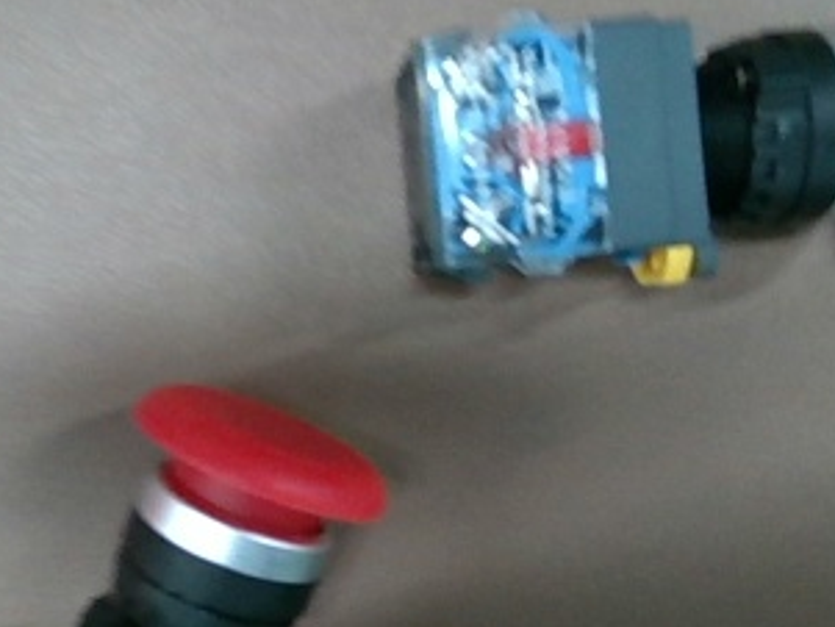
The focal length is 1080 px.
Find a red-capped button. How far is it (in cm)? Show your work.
Position in the image: (248, 464)
Edge pixels: (136, 407), (362, 520)
Apparent span = sqrt((362 - 136)^2 + (520 - 407)^2) = 253 px
Real span: about 3.5 cm
Depth = focal length * real span / apparent span = 1080 * 3.5 / 253 = 14.9 cm
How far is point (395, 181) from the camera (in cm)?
17.7
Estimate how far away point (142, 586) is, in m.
0.149
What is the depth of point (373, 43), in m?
0.176
